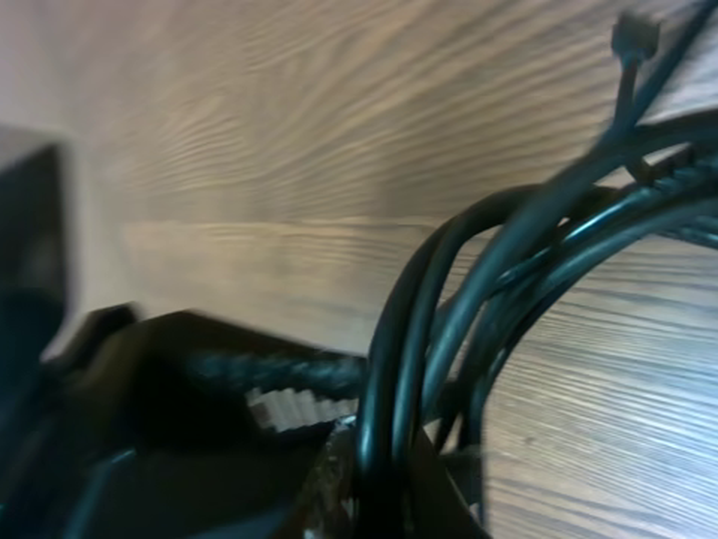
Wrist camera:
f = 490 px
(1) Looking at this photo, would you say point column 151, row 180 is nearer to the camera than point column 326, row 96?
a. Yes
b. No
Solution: b
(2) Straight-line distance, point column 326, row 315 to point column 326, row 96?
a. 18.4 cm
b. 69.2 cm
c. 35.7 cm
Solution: a
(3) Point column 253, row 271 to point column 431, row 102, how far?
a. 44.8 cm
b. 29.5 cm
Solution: b
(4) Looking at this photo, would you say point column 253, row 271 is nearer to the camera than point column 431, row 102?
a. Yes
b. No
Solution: b
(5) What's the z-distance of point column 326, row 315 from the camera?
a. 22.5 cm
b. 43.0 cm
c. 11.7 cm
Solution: b
